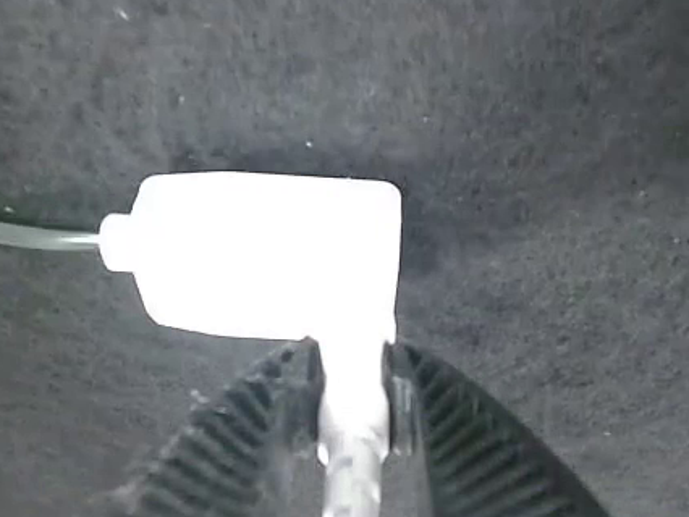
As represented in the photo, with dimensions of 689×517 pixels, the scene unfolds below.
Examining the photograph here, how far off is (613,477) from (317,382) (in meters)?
0.108

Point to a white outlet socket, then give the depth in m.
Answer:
[267, 254], 0.139 m

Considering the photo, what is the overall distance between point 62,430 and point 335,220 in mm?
112

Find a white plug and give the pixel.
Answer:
(346, 445)

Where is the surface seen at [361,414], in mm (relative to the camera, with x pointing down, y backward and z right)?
(26, -121, 3)

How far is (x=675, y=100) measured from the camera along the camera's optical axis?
12.5 centimetres

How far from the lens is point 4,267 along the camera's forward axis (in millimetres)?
166

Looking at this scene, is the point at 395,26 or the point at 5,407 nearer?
the point at 395,26

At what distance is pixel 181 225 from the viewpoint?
0.141 metres

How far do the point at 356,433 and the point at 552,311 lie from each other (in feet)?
0.199

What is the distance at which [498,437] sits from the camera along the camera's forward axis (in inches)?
4.06

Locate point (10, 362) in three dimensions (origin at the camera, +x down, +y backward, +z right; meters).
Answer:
(0.025, -0.186, -0.081)

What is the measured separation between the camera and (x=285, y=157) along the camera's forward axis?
141mm

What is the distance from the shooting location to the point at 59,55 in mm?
133

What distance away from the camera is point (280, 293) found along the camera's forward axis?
0.141 metres

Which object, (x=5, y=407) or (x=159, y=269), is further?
(x=5, y=407)

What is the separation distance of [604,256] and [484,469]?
6.7 cm

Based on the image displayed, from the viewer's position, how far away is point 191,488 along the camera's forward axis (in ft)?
0.311

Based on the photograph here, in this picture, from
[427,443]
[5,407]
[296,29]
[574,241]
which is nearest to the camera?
[427,443]
